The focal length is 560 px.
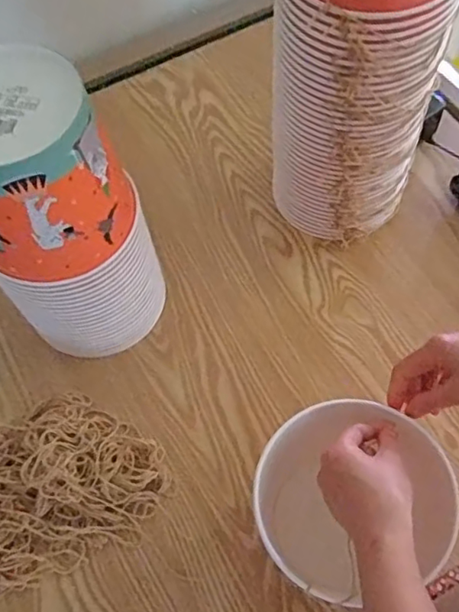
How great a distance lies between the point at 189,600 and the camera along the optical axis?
20.77 inches

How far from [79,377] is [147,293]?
0.125m

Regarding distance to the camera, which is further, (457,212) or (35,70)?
(457,212)

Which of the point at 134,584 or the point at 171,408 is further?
the point at 171,408

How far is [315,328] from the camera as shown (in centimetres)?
66.3

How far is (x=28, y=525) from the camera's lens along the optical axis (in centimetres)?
54.3

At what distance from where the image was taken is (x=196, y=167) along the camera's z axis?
0.796 metres

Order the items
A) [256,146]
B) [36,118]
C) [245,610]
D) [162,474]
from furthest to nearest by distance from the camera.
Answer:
[256,146], [162,474], [245,610], [36,118]

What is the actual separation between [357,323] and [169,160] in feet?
1.153

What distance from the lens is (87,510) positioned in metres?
0.552

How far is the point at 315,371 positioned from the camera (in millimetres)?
638

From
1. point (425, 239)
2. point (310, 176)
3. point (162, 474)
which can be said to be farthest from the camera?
point (425, 239)

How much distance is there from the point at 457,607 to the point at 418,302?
334mm

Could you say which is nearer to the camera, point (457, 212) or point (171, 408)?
point (171, 408)

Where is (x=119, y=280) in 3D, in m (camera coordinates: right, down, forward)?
(-0.125, -0.028, 0.654)

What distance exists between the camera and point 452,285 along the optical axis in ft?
2.226

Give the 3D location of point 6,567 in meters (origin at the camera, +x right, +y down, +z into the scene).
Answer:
(-0.216, 0.254, 0.530)

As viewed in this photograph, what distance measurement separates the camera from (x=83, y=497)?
0.548m

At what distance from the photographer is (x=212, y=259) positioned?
2.371 feet

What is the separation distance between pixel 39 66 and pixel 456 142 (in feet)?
1.755

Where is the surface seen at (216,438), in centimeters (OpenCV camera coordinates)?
(-1.4, 14.6, 60.6)

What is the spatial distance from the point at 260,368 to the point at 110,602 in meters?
0.290

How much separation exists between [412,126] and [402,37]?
0.132 metres
